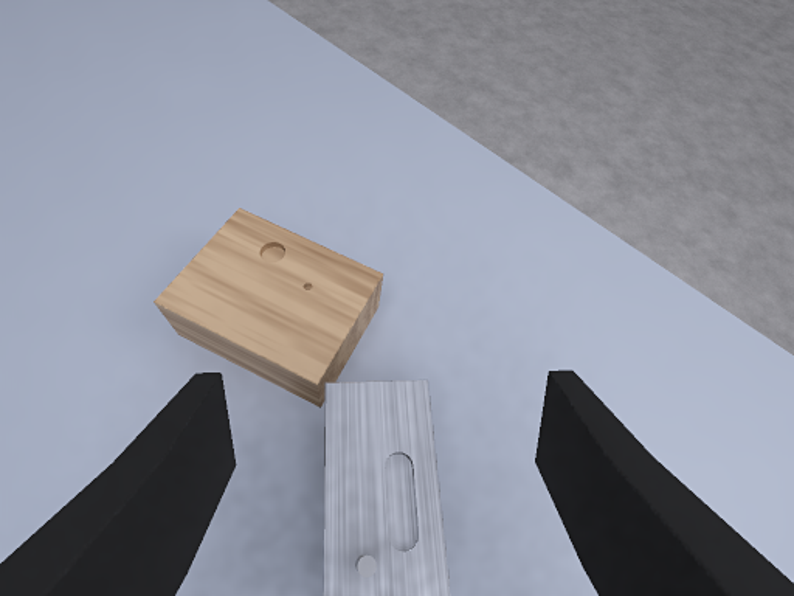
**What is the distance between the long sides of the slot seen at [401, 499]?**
0.4 inches

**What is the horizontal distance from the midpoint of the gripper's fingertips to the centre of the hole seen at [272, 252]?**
4.8 inches

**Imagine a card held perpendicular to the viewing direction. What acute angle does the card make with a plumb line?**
59°

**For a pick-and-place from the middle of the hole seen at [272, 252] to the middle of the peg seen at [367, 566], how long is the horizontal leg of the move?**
5.8 inches

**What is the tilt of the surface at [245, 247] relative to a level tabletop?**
0°

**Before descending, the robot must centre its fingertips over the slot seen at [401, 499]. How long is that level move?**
0.6 inches

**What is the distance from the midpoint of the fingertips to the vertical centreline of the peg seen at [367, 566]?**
1.1 inches

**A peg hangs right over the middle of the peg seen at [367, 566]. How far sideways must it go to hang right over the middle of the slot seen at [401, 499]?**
0.9 inches

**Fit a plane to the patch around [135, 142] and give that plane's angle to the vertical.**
90°

